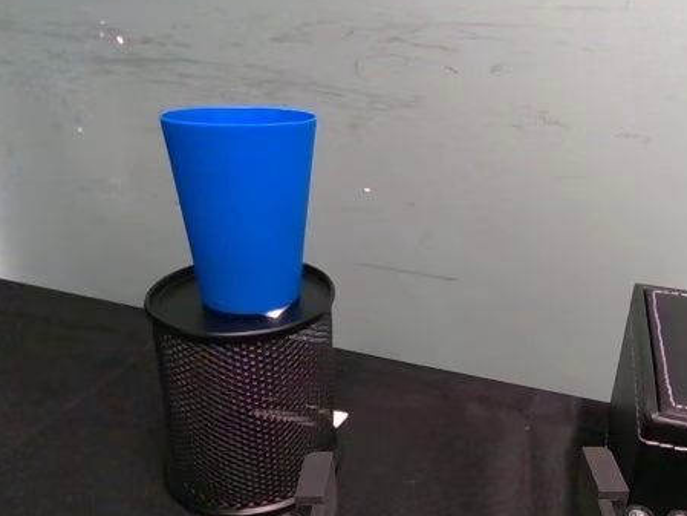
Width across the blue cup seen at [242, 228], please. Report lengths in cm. 4.9 cm.
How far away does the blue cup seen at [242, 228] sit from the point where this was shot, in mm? 238 mm.
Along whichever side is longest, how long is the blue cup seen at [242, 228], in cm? 9.2 cm.
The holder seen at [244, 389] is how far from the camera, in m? 0.249 m.
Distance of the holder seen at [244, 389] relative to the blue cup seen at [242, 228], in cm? 6.7 cm.
